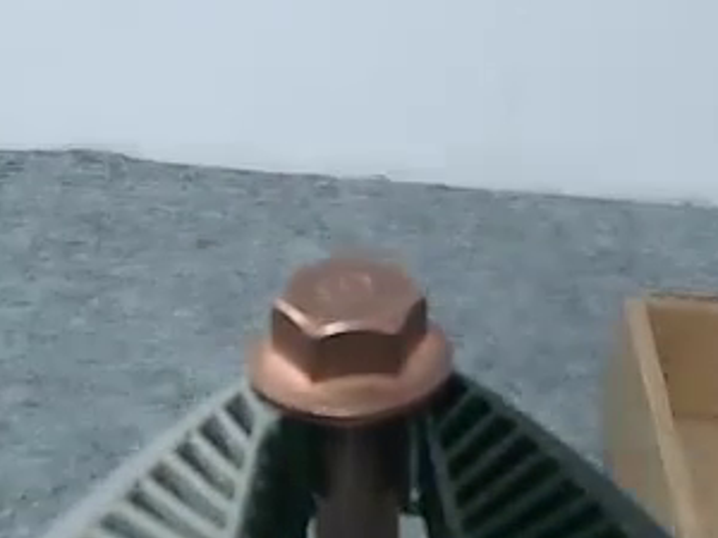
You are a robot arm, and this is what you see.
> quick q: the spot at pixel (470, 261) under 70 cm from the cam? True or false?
True.
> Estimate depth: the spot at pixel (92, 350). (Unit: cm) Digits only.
31.4
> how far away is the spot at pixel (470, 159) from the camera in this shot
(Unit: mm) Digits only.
402
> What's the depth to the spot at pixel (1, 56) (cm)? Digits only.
38.9
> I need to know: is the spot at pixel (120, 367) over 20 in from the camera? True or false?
False.
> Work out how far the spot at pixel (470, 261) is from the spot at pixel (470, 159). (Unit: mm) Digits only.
63
